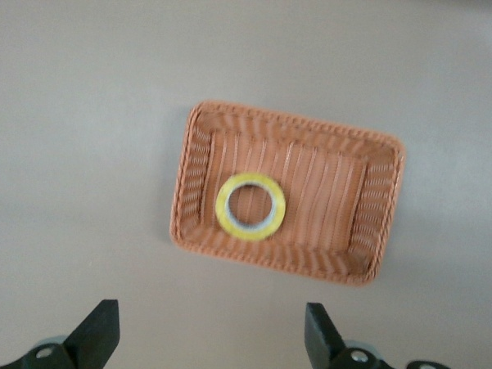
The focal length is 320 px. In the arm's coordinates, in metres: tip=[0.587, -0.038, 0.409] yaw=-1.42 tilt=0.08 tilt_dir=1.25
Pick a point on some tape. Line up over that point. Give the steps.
Tape: pixel (252, 232)
Where the gripper would land: (242, 222)
Error right in the image ≈ 0.017 m
Error up in the image ≈ -0.016 m
Image right, in the arm's axes = (cos(yaw), sin(yaw)) = (cos(-1.42), sin(-1.42)) = (0.150, -0.989)
Image up, in the arm's axes = (-sin(yaw), cos(yaw)) = (0.989, 0.150)
Move = error right × image right + error up × image up = 0.017 × (0.150, -0.989) + (-0.016) × (0.989, 0.150) = (-0.013, -0.019) m
Goal = tip + move = (0.587, -0.038) + (-0.013, -0.019) = (0.574, -0.057) m
Length of the move = √((-0.013)² + (-0.019)²) = 0.023 m
Lined up before moving (within 0.02 m)? 0.023 ≥ 0.02, so no
